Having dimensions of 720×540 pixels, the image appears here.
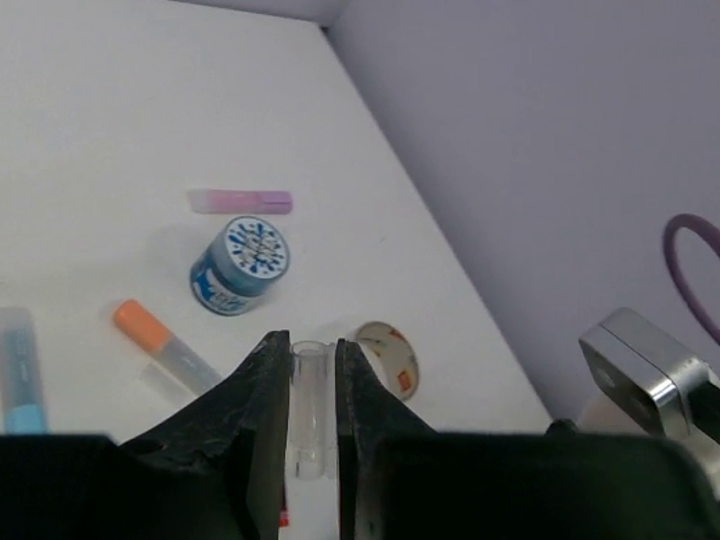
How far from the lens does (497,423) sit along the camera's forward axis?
648mm

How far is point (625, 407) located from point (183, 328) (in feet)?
1.134

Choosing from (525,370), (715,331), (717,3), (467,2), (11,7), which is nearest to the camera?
(11,7)

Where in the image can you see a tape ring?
(389, 357)

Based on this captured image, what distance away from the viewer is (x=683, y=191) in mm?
614

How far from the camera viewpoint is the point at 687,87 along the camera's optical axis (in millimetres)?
591

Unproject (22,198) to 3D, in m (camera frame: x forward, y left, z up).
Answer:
(0.419, 0.268, 0.057)

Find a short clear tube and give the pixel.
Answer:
(309, 403)

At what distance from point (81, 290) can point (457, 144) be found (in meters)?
0.539

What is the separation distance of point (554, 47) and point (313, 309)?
428mm

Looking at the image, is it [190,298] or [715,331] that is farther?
[715,331]

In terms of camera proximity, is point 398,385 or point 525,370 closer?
point 398,385

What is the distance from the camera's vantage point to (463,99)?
75.3cm

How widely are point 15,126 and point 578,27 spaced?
0.598m

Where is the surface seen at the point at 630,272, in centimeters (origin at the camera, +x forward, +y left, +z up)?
(66.5, -32.4, -0.3)

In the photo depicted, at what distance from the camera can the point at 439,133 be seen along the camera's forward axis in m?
0.786

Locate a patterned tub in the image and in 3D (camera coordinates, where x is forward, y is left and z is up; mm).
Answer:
[241,265], at (436, 96, 4)

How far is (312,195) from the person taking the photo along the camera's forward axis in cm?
63.7

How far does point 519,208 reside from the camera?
2.415ft

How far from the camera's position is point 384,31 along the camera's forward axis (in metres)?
0.808
